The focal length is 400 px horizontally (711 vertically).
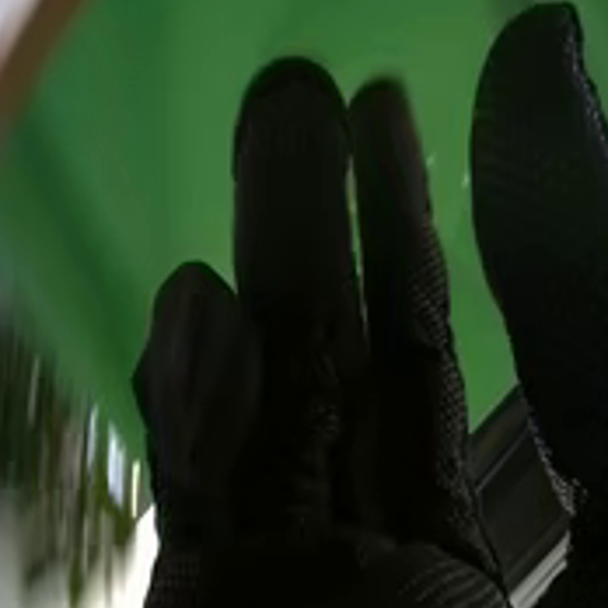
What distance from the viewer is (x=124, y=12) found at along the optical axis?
116.2 centimetres

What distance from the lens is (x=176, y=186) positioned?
1269 millimetres

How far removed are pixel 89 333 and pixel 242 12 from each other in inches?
29.30

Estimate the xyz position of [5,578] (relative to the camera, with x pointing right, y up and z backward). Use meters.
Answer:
(-1.823, -0.944, -2.421)

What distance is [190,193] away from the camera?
127.3 centimetres

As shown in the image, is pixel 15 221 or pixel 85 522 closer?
pixel 15 221

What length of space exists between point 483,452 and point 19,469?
3429 mm

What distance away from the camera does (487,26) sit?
1156mm

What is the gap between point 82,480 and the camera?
2.720 metres

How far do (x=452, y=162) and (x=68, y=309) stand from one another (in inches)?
48.34

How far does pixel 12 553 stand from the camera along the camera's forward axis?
249.0 centimetres

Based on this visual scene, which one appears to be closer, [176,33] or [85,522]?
[176,33]

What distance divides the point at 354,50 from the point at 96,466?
8.090ft

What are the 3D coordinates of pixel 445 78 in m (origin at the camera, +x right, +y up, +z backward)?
(0.423, 0.379, -1.172)

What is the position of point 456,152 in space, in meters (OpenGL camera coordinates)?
(0.472, 0.265, -1.216)

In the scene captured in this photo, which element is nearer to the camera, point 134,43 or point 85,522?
point 134,43

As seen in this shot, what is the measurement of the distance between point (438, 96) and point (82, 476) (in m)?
2.667

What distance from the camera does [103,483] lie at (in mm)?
2743

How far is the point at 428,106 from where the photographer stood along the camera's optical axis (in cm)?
118.6

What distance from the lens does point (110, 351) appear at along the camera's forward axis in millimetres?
1305

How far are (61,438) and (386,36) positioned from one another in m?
2.600
